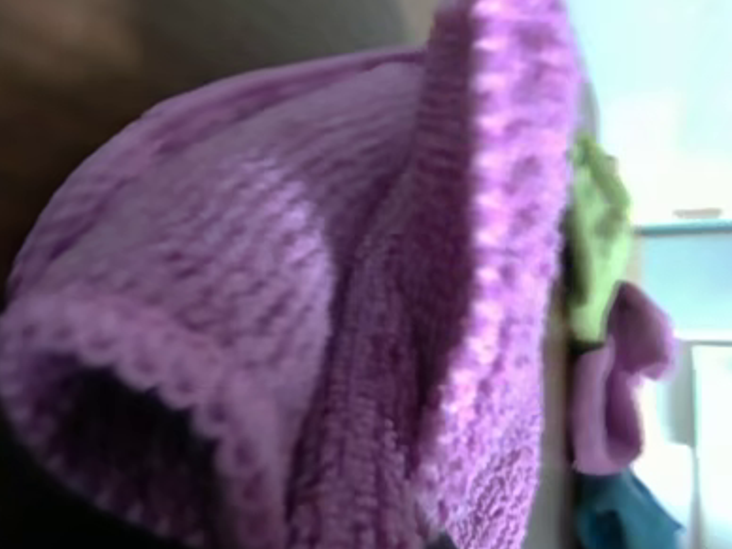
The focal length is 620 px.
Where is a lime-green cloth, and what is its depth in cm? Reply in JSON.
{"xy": [598, 234], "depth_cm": 50.5}
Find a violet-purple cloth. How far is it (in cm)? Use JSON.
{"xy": [268, 329], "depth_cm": 6.4}
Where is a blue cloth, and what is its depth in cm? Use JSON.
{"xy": [629, 531], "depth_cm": 46.0}
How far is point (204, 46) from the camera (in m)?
0.102
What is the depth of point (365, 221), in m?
0.078
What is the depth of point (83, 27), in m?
0.080
